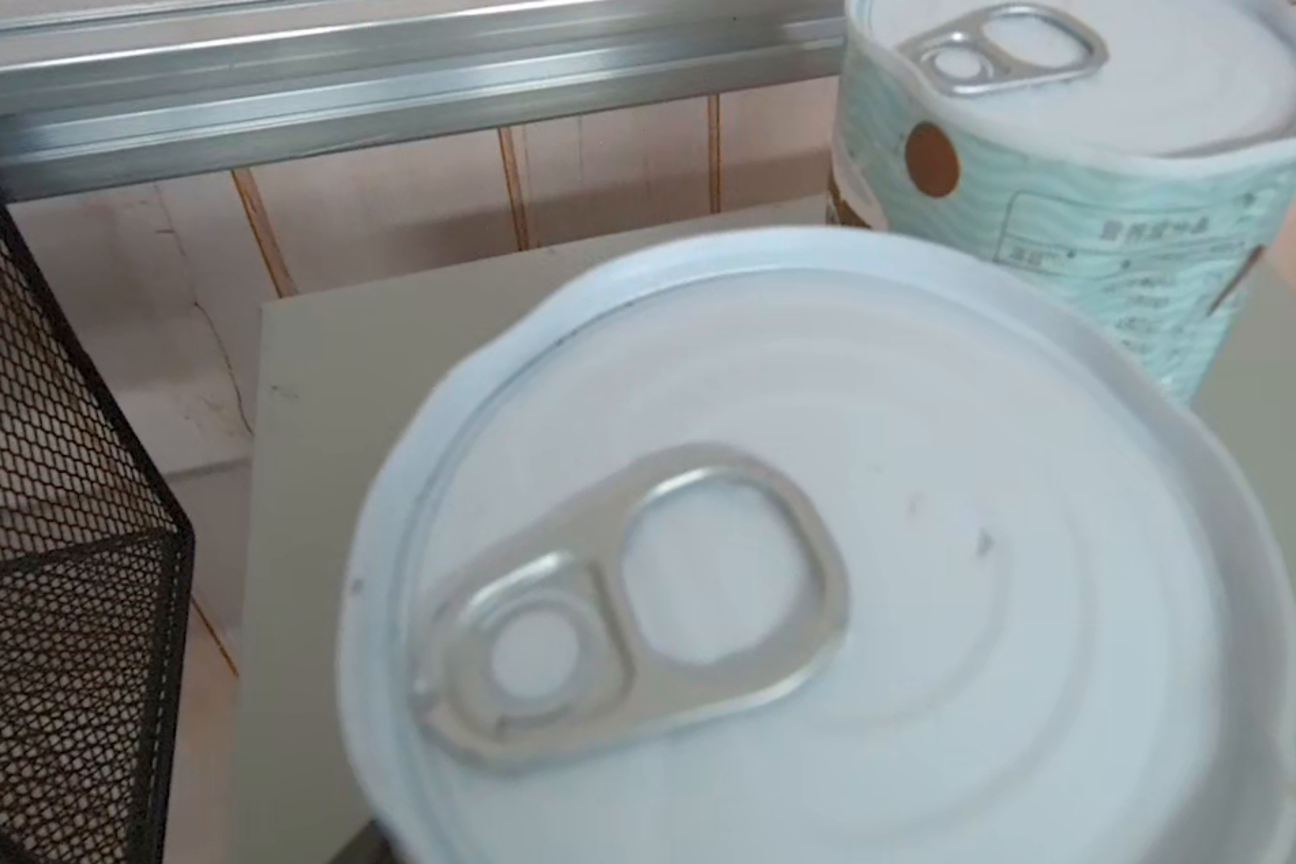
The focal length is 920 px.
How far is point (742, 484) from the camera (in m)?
0.085
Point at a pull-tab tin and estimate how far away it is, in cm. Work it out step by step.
Location: (543, 581)
Edge pixels: (588, 489), (655, 732)
Size in the image = sqrt((655 - 588)**2 + (732 - 489)**2) = 252 px
Physical size ~ 2.1 cm
Depth = focal length * physical size / size in the image = 920 * 2.1 / 252 = 7.7 cm
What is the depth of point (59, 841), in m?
0.174
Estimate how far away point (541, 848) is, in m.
0.067
